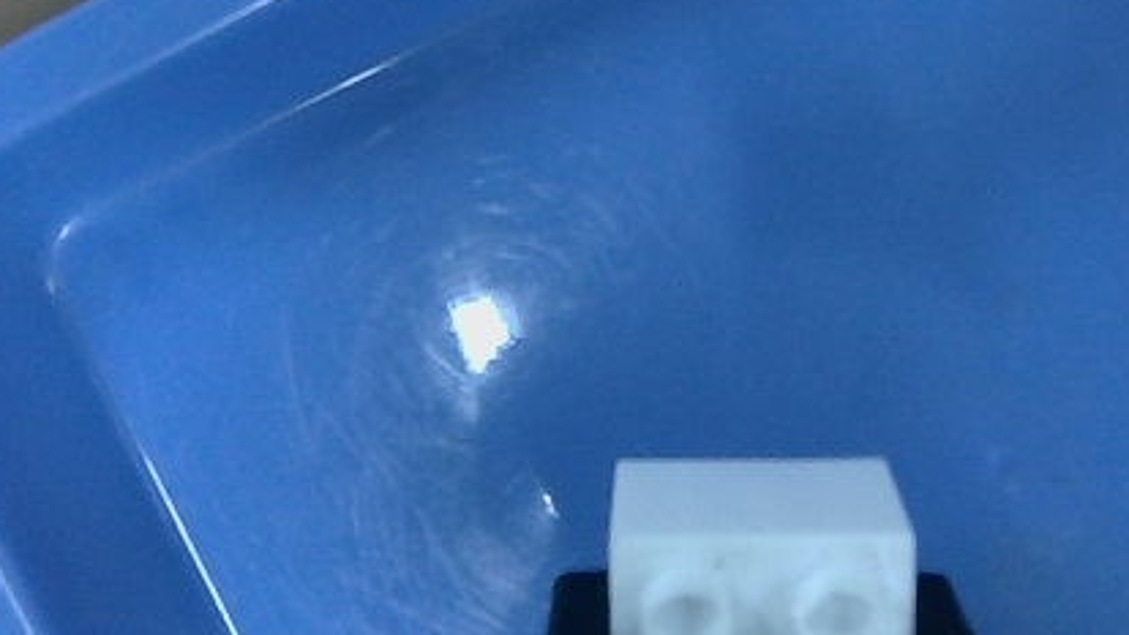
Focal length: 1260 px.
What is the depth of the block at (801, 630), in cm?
13.9
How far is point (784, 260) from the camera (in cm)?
21.4
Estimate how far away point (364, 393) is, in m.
0.227
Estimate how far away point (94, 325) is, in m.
0.232
